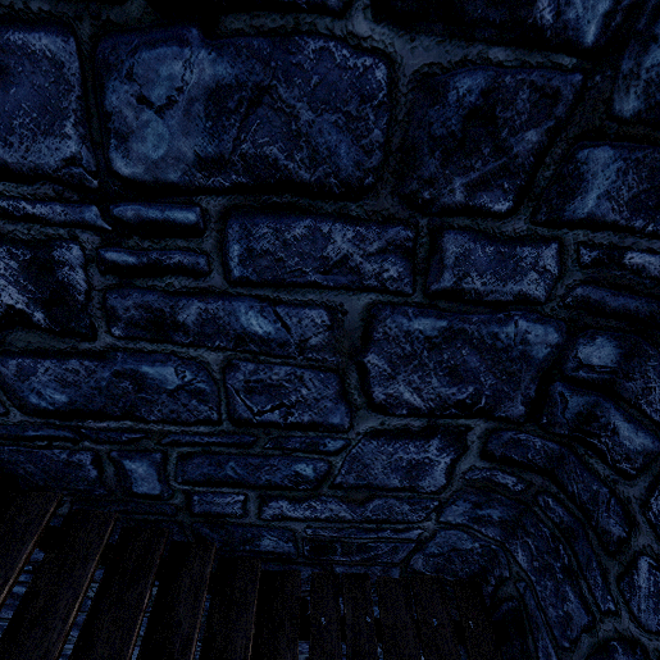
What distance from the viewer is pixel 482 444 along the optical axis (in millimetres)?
2750

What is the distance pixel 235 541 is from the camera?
344 cm

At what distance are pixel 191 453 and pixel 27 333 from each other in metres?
1.21

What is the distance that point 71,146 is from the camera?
1.63 meters

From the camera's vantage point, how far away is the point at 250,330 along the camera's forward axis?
2.17m

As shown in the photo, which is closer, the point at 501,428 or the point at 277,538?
the point at 501,428

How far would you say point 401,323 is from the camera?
2165mm

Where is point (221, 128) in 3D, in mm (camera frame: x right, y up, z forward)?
(-431, 792, 1600)

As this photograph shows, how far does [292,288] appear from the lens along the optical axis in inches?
79.9

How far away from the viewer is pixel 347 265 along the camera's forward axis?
196 cm

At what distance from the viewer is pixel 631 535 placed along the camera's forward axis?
2221 mm

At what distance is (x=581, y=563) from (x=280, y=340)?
2325mm

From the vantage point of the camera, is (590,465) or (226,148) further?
(590,465)

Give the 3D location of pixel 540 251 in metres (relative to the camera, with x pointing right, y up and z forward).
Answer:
(0.99, 0.37, 1.94)

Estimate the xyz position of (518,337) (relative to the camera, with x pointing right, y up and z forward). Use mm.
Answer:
(1017, -41, 2232)

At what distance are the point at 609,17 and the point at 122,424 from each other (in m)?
3.06

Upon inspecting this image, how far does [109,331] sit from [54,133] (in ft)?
3.17

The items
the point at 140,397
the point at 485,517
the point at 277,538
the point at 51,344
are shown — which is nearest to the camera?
the point at 51,344

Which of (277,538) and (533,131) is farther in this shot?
(277,538)

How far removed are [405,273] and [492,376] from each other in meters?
0.89

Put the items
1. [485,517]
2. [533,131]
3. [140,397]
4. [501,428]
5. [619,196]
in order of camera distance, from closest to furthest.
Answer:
[533,131]
[619,196]
[140,397]
[501,428]
[485,517]

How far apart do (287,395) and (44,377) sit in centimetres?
140

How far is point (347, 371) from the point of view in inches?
92.6
